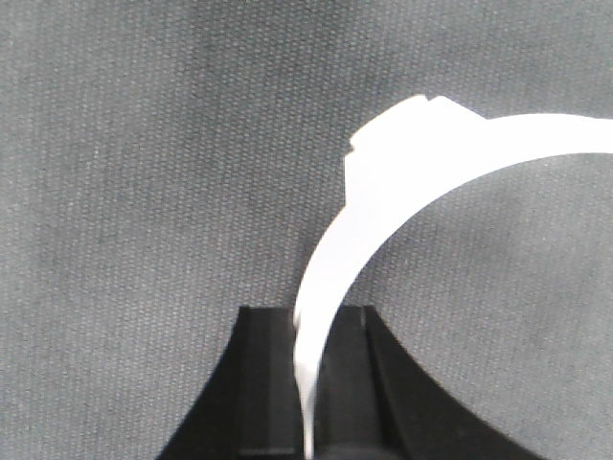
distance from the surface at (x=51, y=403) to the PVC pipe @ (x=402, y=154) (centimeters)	13.9
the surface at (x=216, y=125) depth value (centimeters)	15.4
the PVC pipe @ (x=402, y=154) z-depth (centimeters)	10.9
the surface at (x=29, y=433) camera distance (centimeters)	15.6
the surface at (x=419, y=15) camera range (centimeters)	15.3
